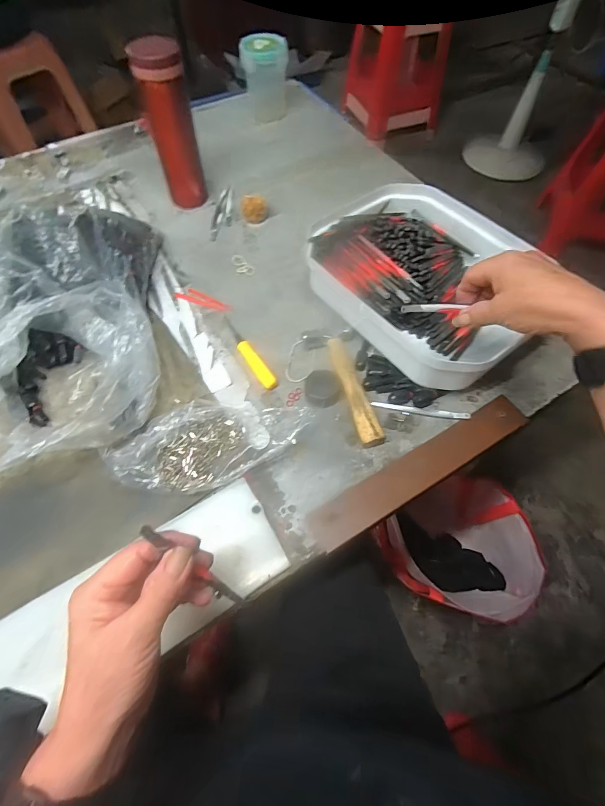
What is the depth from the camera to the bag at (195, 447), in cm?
38.5
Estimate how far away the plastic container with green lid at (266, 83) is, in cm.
66.3
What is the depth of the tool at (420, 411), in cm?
41.5
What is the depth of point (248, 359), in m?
0.451
